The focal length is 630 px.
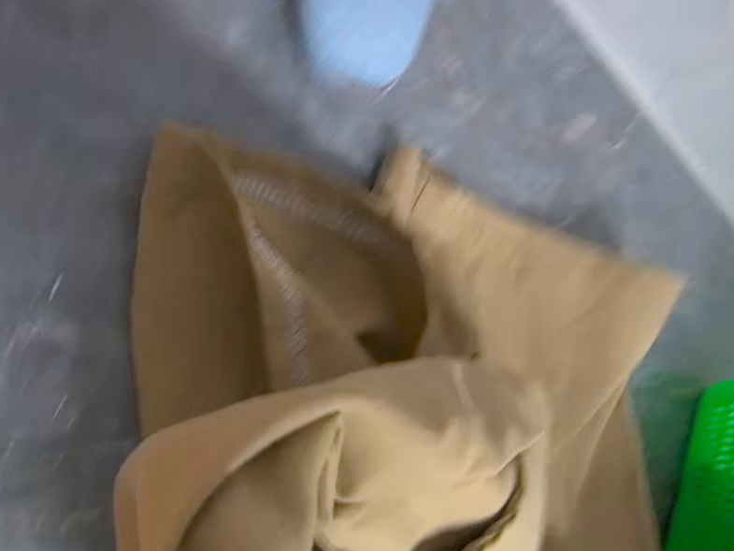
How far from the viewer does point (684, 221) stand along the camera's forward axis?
0.580 m

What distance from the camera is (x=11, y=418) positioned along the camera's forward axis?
0.188 m

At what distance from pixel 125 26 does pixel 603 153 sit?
1.160 feet

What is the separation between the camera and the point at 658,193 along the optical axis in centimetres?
54.3

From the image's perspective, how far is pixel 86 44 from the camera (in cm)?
21.4

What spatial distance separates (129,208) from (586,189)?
332mm

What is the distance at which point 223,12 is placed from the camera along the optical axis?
0.256 m

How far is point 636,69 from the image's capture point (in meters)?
0.511

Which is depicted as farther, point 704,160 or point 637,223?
point 704,160

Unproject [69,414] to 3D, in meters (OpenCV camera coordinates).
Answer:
(-0.104, 0.045, 0.202)

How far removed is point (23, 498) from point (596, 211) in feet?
1.324

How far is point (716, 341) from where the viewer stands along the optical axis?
63.3cm

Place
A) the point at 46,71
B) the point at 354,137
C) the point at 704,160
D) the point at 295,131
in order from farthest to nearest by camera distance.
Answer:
1. the point at 704,160
2. the point at 354,137
3. the point at 295,131
4. the point at 46,71

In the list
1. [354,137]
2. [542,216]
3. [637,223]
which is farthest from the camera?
[637,223]

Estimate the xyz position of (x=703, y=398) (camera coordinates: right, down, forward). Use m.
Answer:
(0.279, 0.103, 0.595)

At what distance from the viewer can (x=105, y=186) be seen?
0.710ft

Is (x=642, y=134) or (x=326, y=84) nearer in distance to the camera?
(x=326, y=84)

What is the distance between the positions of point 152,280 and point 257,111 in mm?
84

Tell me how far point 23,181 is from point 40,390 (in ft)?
0.216

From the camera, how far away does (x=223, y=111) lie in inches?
10.02

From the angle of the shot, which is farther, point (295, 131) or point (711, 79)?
point (711, 79)

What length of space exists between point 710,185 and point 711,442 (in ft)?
0.674

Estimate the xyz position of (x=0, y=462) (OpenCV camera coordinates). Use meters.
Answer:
(-0.121, 0.057, 0.184)
